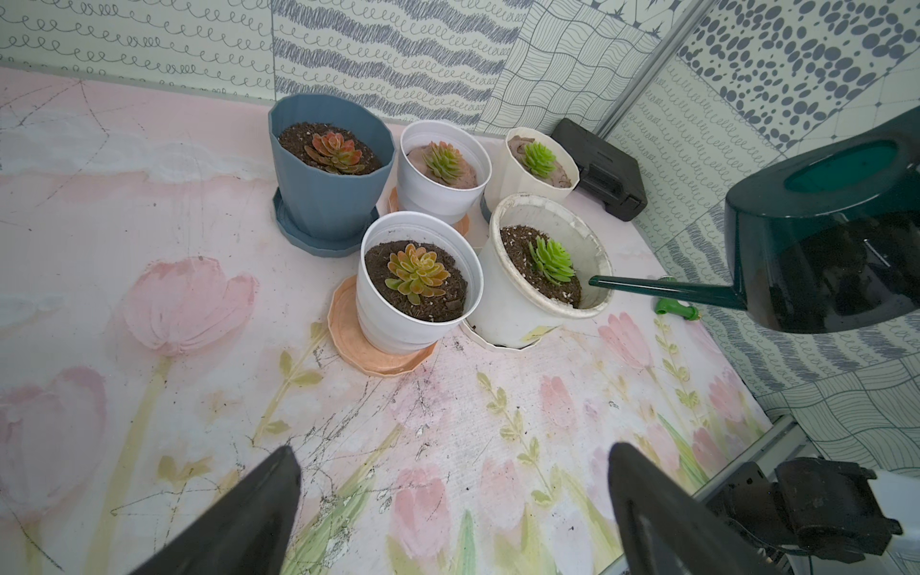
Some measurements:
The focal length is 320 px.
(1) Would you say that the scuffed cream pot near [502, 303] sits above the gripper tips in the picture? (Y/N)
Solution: Y
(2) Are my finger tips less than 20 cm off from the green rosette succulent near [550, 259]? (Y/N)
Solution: N
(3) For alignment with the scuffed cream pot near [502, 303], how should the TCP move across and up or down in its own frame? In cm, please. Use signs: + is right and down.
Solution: 5.6, 10.2
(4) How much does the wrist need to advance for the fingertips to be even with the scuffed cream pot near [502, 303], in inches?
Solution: 10.1
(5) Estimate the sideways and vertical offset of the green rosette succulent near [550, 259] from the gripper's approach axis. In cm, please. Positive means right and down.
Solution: 11.8, 6.8
